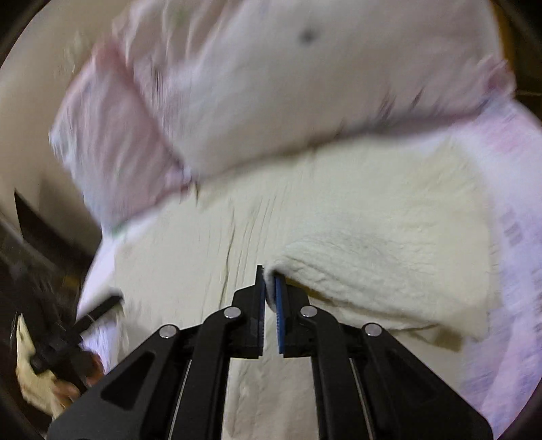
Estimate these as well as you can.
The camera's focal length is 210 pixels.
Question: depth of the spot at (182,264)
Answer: 9.4 inches.

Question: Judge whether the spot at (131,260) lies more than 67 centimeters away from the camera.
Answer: Nope.

